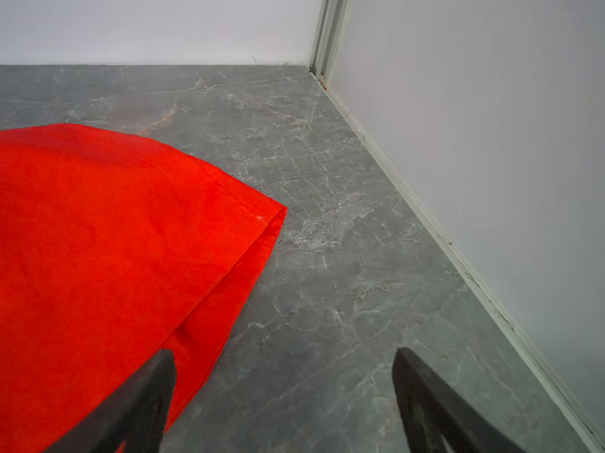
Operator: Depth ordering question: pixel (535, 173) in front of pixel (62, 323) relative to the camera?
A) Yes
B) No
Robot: B) No
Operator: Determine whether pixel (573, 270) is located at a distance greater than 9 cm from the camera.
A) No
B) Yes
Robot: B) Yes
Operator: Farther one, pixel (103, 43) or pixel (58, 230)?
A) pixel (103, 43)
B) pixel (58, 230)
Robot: A) pixel (103, 43)
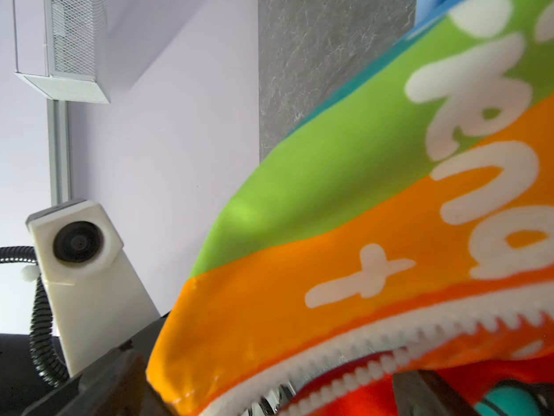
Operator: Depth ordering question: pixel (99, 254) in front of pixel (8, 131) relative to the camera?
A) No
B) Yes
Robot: B) Yes
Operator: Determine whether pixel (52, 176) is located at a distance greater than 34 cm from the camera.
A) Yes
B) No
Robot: A) Yes
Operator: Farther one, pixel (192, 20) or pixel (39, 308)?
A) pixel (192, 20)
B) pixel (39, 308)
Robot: A) pixel (192, 20)
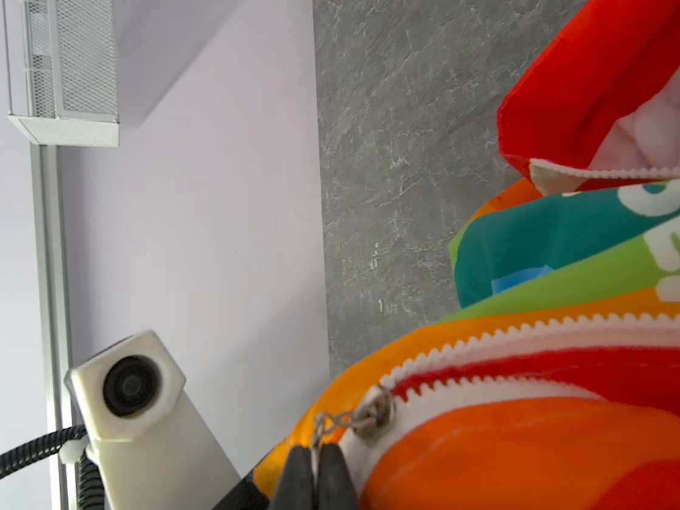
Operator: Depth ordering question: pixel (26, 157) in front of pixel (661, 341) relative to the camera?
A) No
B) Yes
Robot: A) No
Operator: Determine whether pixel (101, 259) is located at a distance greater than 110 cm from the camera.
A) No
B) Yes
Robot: A) No
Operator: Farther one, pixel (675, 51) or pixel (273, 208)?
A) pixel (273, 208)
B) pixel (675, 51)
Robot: A) pixel (273, 208)
